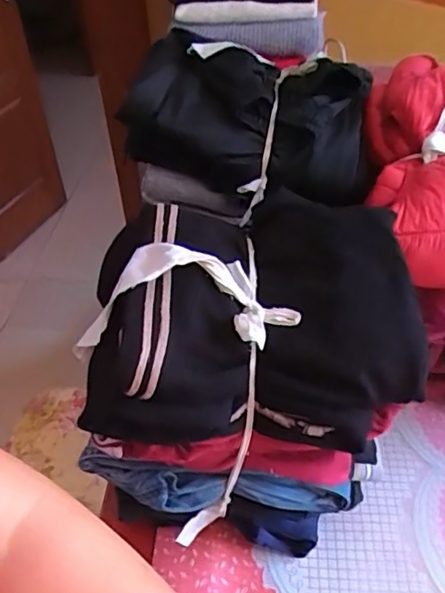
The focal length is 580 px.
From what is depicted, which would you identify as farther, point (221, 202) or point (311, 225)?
point (221, 202)

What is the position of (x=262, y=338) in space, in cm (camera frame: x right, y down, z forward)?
(3.0, 3.2, 43.6)

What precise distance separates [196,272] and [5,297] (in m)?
1.971

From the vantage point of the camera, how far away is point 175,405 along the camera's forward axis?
418 millimetres

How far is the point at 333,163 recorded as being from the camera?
0.633 metres

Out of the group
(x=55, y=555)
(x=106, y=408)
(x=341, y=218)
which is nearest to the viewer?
(x=55, y=555)

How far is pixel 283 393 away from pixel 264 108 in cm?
34.3

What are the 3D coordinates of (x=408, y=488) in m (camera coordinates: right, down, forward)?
(0.216, 0.222, 0.668)

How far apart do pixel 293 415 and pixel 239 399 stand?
43mm

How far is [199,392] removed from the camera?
426mm

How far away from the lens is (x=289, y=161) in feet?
2.138

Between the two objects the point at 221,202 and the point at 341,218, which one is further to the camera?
the point at 221,202

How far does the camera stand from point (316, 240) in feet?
1.636

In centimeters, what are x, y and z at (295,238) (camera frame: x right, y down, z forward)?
(6.4, -5.1, 50.8)

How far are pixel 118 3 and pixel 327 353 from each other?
41.53 inches

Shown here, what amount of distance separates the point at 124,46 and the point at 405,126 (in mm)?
804

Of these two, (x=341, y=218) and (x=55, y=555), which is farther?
(x=341, y=218)

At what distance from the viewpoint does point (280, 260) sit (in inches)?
19.53

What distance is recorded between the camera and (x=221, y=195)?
674 millimetres

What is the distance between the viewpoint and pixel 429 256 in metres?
0.568

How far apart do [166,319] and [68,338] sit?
1.809 metres

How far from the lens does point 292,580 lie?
23.44 inches

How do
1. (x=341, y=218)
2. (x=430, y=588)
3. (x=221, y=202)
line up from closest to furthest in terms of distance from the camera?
(x=341, y=218) < (x=430, y=588) < (x=221, y=202)
